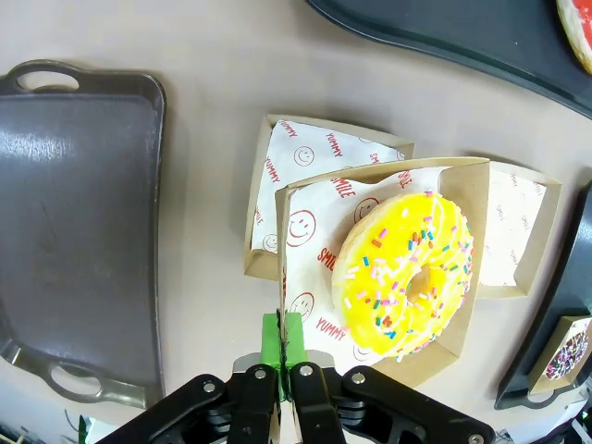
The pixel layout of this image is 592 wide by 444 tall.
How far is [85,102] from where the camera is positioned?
0.264m

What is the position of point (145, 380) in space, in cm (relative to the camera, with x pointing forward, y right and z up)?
(37.0, -18.4, -19.3)

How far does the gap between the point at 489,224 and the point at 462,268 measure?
201 mm

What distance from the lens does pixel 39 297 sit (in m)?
0.324

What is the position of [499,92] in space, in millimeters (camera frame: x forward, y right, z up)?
(287, 222, 145)

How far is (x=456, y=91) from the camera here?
28.7cm

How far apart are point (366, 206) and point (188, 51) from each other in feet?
0.732

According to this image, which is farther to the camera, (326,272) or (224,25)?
(224,25)

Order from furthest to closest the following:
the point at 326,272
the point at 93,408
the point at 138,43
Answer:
1. the point at 93,408
2. the point at 138,43
3. the point at 326,272

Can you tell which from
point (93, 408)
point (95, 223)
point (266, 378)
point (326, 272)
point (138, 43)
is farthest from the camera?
point (93, 408)

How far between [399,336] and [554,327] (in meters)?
0.412

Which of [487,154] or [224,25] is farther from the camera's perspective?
[487,154]

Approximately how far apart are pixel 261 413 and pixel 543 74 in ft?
1.383

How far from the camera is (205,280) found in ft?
1.093

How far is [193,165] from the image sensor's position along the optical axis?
0.296 metres

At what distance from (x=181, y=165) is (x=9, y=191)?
0.217 m

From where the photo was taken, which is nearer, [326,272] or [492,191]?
[326,272]

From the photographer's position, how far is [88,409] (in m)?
0.391

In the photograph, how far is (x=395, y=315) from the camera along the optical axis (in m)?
0.168

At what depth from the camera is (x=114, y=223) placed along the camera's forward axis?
30.0 cm

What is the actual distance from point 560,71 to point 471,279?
0.311 meters

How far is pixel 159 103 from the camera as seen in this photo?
258 mm

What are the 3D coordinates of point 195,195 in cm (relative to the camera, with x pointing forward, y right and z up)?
(30.5, -8.8, 3.1)
